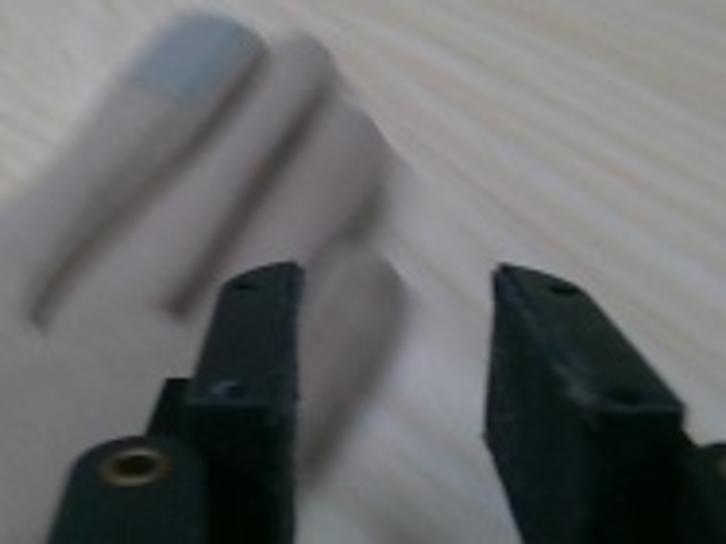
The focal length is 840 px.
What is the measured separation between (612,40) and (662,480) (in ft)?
0.463

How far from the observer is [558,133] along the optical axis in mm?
179

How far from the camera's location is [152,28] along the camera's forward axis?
0.187 metres

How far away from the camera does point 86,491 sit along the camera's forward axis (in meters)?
0.066

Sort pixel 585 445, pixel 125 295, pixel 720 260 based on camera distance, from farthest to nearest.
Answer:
pixel 720 260 > pixel 125 295 > pixel 585 445

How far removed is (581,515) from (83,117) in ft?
0.446

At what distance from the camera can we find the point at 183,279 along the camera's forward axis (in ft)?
0.454

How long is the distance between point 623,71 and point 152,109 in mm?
103

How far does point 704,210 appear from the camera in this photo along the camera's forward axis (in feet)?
0.564

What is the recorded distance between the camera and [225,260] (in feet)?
0.482

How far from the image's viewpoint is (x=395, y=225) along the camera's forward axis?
16.6cm

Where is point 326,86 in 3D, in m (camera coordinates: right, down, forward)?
(-0.008, -0.039, 0.176)

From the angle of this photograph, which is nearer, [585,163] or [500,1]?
[585,163]

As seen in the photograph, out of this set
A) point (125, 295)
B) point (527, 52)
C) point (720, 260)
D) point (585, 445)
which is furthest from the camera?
point (527, 52)

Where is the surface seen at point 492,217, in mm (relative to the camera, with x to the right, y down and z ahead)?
(25, -11, 168)

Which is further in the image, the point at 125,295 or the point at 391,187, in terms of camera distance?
the point at 391,187

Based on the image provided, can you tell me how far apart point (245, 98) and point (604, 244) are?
0.248ft

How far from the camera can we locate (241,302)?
0.091 m

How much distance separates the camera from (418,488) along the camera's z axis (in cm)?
14.0

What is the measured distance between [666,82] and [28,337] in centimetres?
14.2

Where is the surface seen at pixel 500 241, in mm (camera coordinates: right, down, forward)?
(26, -6, 165)

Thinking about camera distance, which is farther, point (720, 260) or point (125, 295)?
point (720, 260)

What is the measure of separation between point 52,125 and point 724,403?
0.463ft
